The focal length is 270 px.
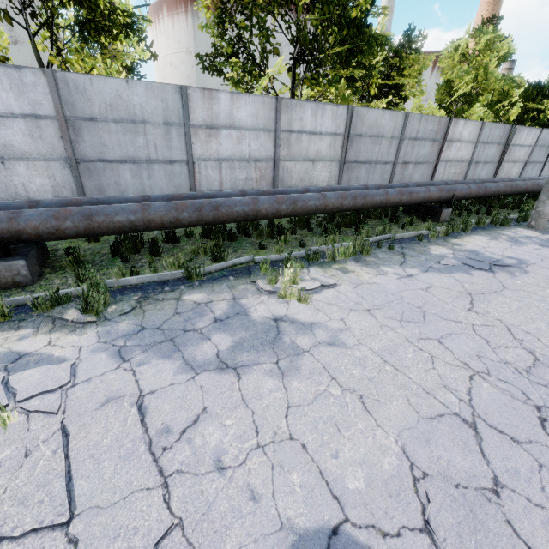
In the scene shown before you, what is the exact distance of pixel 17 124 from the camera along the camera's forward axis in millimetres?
6172

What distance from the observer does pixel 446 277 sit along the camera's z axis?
19.7 feet

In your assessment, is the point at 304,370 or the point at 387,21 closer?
the point at 304,370

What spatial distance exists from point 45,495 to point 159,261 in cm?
460

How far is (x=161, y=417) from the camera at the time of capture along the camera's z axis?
2777 mm

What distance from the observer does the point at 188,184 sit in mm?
8391

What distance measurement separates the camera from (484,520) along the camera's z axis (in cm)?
208

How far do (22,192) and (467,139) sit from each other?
58.5 ft

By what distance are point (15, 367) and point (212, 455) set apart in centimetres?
271

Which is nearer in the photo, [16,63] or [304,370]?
[304,370]

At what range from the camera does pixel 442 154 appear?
1321 centimetres

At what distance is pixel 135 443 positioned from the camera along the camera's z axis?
250 cm

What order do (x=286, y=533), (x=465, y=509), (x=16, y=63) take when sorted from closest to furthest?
(x=286, y=533)
(x=465, y=509)
(x=16, y=63)

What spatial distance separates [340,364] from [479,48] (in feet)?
66.1

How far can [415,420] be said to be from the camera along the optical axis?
2.85 metres

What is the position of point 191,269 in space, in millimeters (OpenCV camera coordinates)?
(-1599, -91, 5301)

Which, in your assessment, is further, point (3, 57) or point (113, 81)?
point (3, 57)

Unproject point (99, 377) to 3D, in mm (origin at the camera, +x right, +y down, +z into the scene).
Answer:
(-2036, 1195, 3201)

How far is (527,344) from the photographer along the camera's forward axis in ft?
13.3

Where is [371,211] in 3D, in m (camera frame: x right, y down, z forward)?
(3.61, -2.36, 10.26)

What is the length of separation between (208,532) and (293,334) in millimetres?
2409

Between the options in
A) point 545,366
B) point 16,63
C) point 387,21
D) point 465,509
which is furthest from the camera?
point 387,21

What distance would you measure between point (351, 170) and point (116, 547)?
1168 centimetres
